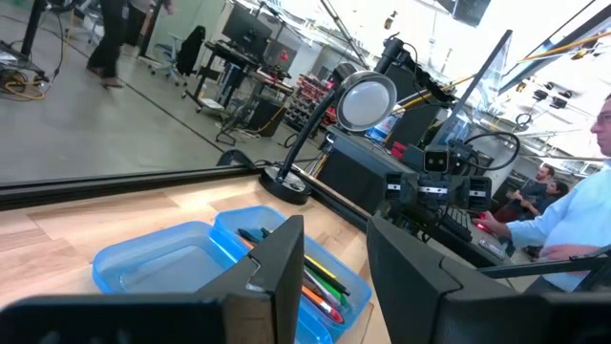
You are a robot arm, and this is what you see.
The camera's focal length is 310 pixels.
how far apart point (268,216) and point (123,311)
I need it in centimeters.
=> That's roughly 45.3 centimeters.
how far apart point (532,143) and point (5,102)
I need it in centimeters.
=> That's roughly 465.9 centimeters.
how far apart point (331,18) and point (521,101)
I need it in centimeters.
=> That's roughly 236.6 centimeters.
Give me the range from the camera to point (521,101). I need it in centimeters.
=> It's about 335.2 centimeters away.
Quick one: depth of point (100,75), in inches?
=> It's 123.2 inches away.
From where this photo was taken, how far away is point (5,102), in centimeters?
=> 194.6 centimeters from the camera.
